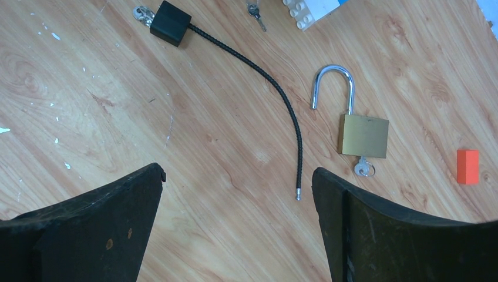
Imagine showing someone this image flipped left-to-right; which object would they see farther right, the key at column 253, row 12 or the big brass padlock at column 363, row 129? The key.
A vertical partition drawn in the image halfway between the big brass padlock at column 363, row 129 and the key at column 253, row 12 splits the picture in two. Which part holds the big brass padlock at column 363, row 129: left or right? Right.
